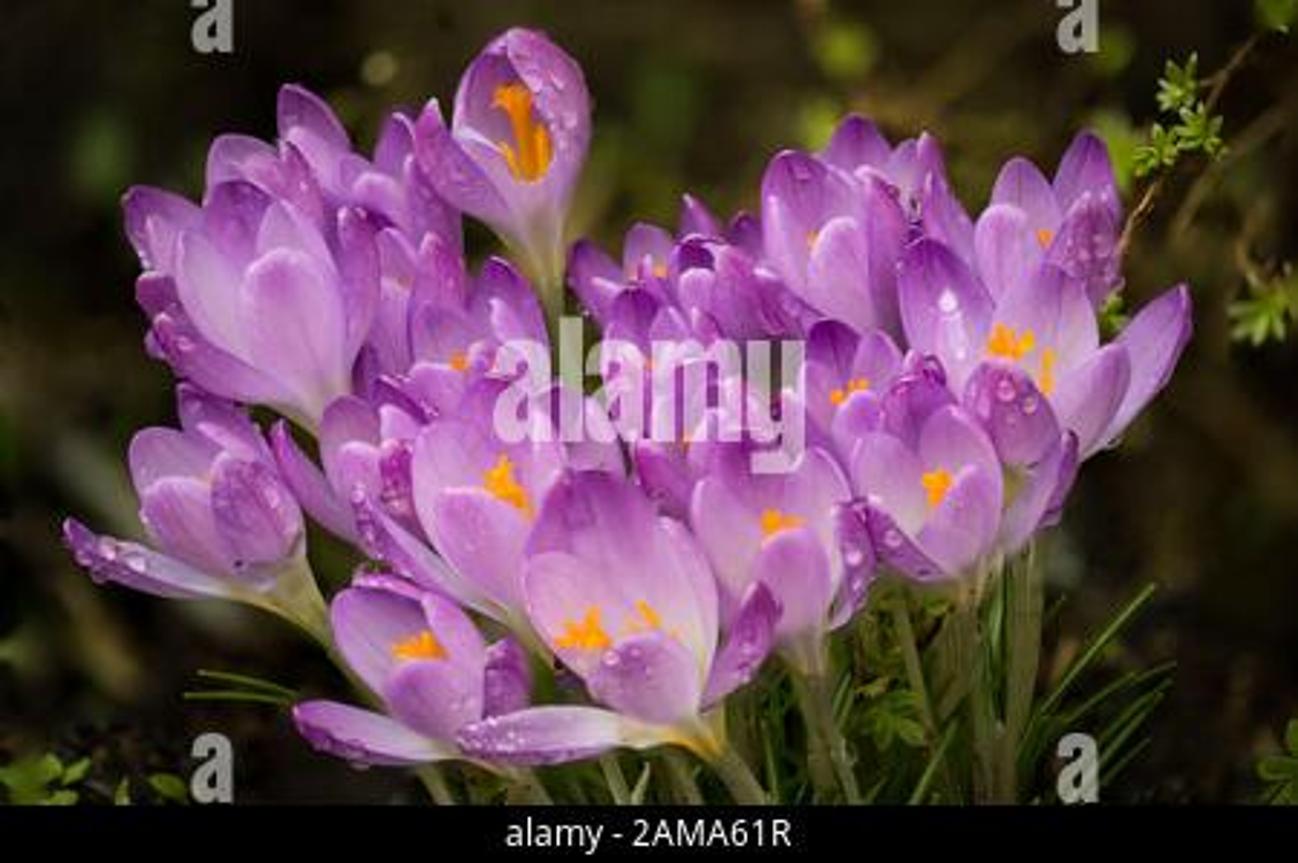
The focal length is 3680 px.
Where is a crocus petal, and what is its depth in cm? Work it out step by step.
Location: (549, 737)
Edges: (460, 740), (653, 740)
Span in the image = 653 − 460 = 193 px
Actual span ≈ 3.2 cm
Depth = focal length × actual span / span in the image = 3680 × 3.2 / 193 = 61.0 cm
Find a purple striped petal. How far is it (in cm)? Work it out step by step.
Location: (364, 737)
Edges: (295, 717), (454, 757)
Span in the image = √((454 − 295)² + (757 − 717)²) = 164 px
Actual span ≈ 2.7 cm
Depth = focal length × actual span / span in the image = 3680 × 2.7 / 164 = 60.6 cm
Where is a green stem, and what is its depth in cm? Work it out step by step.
Location: (921, 691)
Edges: (898, 593), (947, 789)
Span in the image = √((947 − 898)² + (789 − 593)²) = 202 px
Actual span ≈ 3.6 cm
Depth = focal length × actual span / span in the image = 3680 × 3.6 / 202 = 65.6 cm
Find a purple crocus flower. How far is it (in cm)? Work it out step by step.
Location: (624, 630)
Edges: (607, 748), (638, 489)
Span in the image = √((638 − 607)² + (748 − 489)²) = 261 px
Actual span ≈ 4.3 cm
Depth = focal length × actual span / span in the image = 3680 × 4.3 / 261 = 60.6 cm
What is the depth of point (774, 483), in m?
0.61
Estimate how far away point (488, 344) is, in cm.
65.1
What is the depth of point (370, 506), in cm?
62.4
